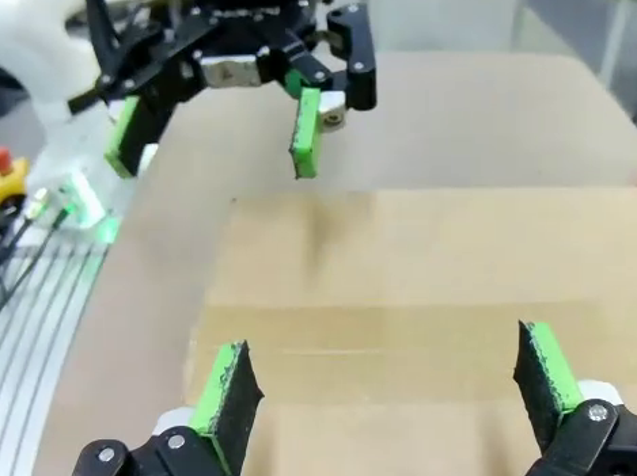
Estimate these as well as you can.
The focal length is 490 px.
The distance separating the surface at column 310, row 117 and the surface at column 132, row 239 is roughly 0.305 m.
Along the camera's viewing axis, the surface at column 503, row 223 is 0.276 m out.
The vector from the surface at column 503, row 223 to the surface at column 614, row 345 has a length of 0.100 m.
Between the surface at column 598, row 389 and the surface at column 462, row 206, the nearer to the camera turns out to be the surface at column 598, row 389.
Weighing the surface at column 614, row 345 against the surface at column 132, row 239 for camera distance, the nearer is the surface at column 614, row 345.
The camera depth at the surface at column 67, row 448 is 0.305 m.
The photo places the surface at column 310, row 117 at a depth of 0.212 m.
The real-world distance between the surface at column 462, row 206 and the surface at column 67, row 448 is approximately 0.321 m.
